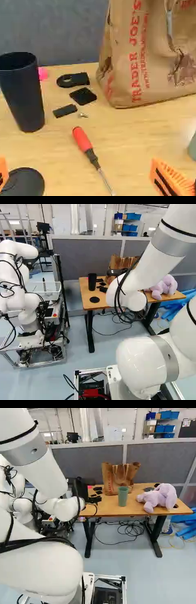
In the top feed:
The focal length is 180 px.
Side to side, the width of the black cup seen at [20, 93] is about 0.075 m.
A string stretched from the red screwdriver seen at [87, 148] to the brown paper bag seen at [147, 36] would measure 0.300 m.
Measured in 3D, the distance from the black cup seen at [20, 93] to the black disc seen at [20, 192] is 0.191 m.
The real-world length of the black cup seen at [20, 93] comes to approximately 0.181 m.
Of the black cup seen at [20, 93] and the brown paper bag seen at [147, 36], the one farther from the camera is the brown paper bag.
